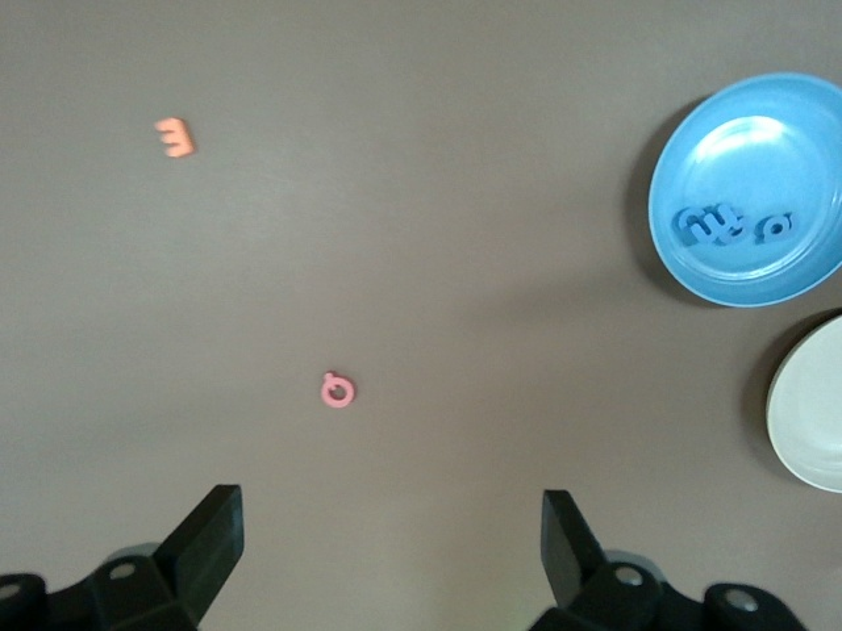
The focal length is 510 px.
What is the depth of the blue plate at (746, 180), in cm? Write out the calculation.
Real size: about 19.7 cm
Edges: (745, 80), (745, 305)
Size in the image = 305 - 80 = 225 px
Depth = focal length * real size / size in the image = 510 * 19.7 / 225 = 44.7 cm
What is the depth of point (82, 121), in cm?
47.0
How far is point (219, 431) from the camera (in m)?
0.55
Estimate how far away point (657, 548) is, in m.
0.57
